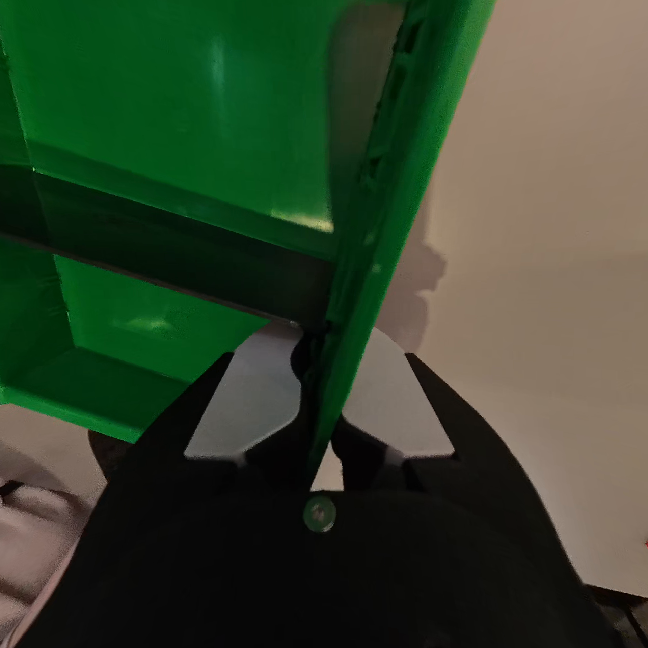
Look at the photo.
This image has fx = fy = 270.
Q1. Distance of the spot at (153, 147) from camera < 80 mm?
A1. Nope.

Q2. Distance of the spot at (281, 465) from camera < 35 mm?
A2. Nope.

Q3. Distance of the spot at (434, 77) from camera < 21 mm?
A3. Nope.

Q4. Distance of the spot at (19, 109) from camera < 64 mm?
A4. Nope.

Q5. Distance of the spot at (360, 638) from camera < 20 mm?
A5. Nope.

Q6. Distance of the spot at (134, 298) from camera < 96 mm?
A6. Nope.

